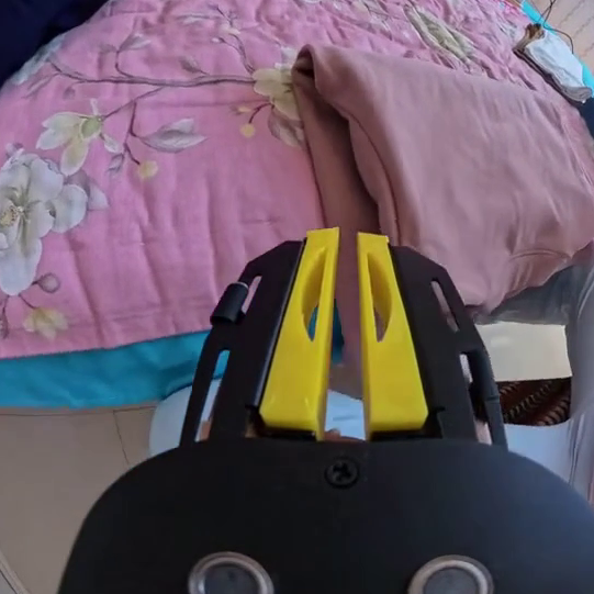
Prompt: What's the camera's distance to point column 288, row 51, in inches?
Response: It's roughly 11.1 in from the lens.

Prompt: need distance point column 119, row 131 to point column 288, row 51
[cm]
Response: roughly 20.9 cm

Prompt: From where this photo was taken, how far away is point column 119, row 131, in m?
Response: I'd estimate 0.225 m.

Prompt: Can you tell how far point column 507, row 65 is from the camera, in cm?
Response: It's roughly 42.3 cm from the lens.

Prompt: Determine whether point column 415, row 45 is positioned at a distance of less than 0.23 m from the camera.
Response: no

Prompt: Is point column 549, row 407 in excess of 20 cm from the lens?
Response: yes

